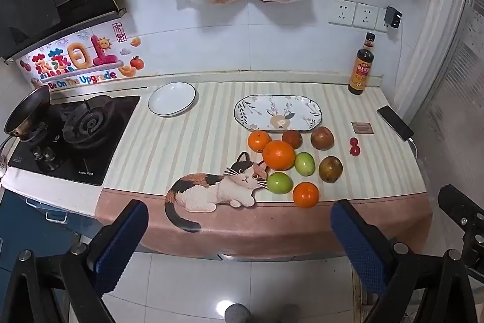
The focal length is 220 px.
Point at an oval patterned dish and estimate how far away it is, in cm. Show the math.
Pixel: (275, 114)
Opposite edges: (234, 113), (321, 113)
Size in pixels = 321 - 234 = 87 px
Real size ~ 27.5 cm
Depth = focal length * real size / size in pixels = 220 * 27.5 / 87 = 69.5 cm
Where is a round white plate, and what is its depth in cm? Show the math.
Pixel: (168, 100)
Opposite edges: (150, 110), (194, 88)
Size in pixels = sqrt((194 - 150)**2 + (110 - 88)**2) = 49 px
Real size ~ 17.5 cm
Depth = focal length * real size / size in pixels = 220 * 17.5 / 49 = 78.6 cm
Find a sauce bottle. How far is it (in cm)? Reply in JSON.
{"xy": [362, 66], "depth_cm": 65.9}
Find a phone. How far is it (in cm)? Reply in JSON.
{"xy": [395, 122], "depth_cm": 64.5}
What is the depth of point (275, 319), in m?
0.853
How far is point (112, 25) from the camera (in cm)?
64.0
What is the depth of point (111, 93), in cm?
84.6
